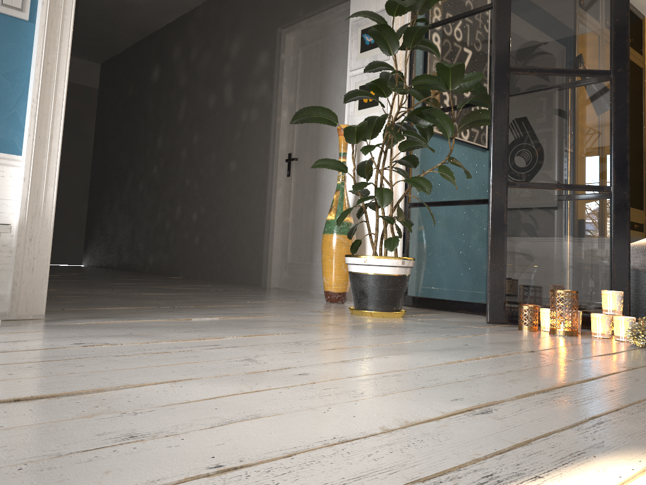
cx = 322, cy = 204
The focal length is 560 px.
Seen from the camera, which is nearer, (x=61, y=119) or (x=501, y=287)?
(x=61, y=119)

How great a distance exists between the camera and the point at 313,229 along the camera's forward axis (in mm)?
4569

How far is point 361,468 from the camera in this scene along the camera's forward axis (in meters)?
0.72

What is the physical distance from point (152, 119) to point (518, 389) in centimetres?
626

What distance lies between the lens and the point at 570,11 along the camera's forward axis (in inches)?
106

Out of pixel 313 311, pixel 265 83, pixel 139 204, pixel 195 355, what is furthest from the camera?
pixel 139 204

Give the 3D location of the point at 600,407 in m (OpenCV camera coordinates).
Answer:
(0.55, 0.40, 1.11)

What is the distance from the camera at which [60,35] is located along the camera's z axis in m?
2.22

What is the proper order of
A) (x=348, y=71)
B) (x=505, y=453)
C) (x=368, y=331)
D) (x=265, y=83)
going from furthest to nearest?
1. (x=265, y=83)
2. (x=348, y=71)
3. (x=368, y=331)
4. (x=505, y=453)

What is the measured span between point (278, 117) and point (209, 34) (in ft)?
5.42

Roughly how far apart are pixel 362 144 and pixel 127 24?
177 inches

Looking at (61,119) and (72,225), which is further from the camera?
(72,225)

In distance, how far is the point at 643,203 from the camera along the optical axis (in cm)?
491

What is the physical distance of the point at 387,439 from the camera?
84 cm

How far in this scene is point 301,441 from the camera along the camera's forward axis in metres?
0.81

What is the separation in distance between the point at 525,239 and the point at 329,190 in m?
2.09

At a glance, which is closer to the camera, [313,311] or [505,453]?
[505,453]

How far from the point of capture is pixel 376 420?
3.08 feet

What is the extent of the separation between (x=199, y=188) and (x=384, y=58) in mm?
2819

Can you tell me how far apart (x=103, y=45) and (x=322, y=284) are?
518cm

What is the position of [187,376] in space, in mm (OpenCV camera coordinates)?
(-293, 370, 1205)

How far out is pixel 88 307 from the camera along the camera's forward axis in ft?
8.14

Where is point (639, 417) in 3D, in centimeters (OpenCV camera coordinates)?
(59, 40, 105)
